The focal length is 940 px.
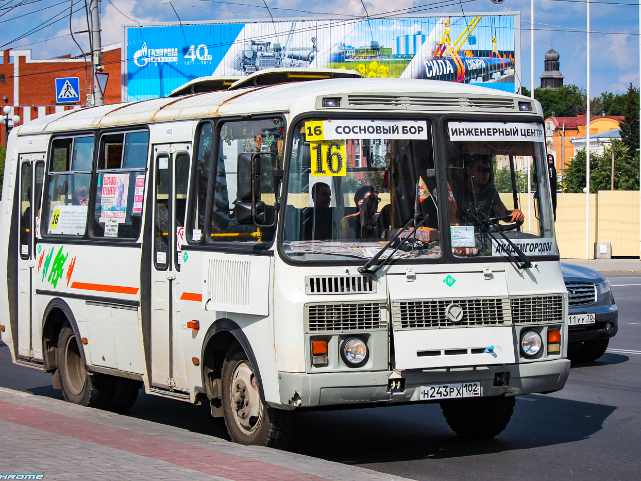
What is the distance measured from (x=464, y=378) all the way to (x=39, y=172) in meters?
5.46

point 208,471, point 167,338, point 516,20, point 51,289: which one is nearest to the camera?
point 208,471

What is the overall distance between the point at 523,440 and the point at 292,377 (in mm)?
2479

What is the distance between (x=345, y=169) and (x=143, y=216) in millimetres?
2428

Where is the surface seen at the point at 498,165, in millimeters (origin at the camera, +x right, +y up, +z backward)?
(1332, 563, -7050)

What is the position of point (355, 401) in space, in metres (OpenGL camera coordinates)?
(0.24, -1.09, -6.38)

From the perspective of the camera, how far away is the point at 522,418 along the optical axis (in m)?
8.71

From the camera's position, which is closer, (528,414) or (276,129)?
(276,129)

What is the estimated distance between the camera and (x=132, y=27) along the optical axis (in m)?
52.0

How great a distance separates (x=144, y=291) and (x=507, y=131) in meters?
3.34

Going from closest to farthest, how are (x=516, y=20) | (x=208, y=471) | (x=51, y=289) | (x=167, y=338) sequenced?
(x=208, y=471), (x=167, y=338), (x=51, y=289), (x=516, y=20)

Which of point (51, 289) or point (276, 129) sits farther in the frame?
point (51, 289)

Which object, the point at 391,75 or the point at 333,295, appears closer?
the point at 333,295

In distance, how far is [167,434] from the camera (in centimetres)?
720

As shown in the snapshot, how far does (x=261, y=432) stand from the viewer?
682 centimetres

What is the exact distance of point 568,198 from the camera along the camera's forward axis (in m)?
38.4

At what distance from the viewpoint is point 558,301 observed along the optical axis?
23.1 ft

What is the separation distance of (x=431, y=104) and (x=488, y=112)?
1.62 ft

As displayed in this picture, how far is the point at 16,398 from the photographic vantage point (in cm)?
891

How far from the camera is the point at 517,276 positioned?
22.5 ft

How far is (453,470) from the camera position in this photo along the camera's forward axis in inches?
265

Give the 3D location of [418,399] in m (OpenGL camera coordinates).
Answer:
(0.68, -1.10, -6.53)

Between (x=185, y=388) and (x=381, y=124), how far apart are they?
2.77 meters
